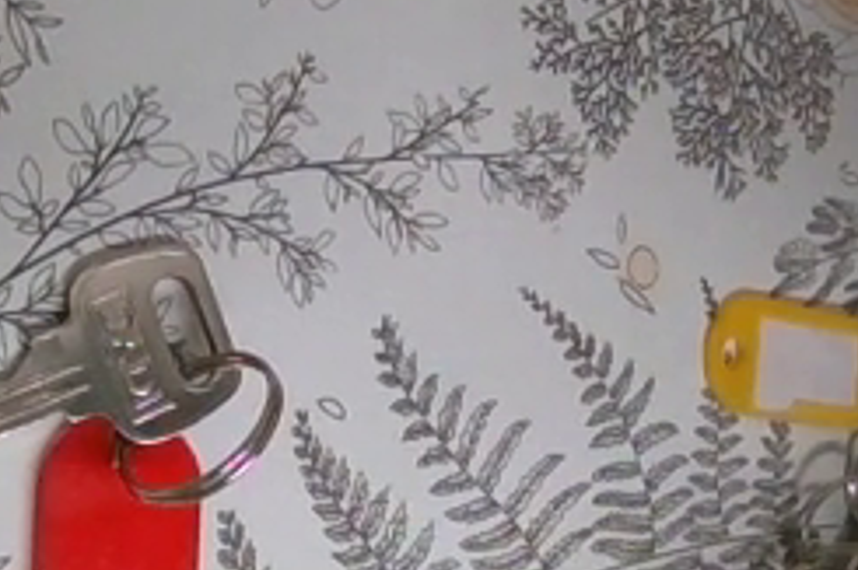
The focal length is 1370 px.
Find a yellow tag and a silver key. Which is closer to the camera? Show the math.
Yellow tag: pixel (796, 361), depth ≈ 25.6 cm
Silver key: pixel (120, 361), depth ≈ 17.7 cm
Depths: 17.7 < 25.6
Answer: silver key
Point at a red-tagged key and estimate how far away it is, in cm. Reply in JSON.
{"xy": [113, 561], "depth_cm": 17.6}
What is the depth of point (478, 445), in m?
0.215
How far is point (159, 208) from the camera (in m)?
0.183
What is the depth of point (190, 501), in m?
0.166
